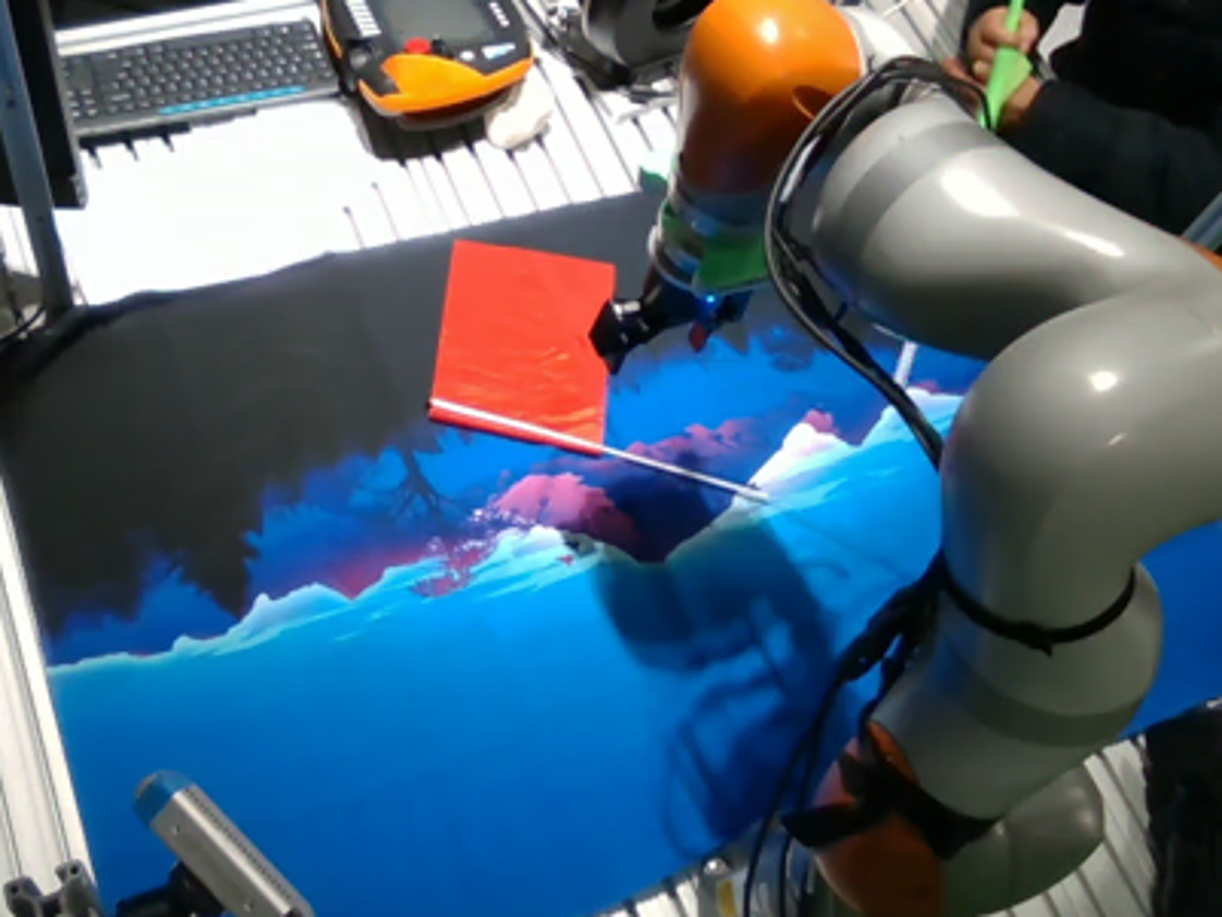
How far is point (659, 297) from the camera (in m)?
1.218
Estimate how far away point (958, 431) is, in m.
0.758
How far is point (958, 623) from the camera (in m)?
0.866
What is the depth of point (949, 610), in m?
0.879
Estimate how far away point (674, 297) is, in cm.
120.6
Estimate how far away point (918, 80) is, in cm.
97.8
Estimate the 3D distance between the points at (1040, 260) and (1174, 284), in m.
0.077
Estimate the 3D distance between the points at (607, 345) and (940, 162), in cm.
45.6
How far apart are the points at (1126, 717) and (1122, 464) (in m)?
0.236
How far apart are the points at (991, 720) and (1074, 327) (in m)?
0.265
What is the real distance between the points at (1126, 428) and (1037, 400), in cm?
4.4
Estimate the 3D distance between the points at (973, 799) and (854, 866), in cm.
10.3
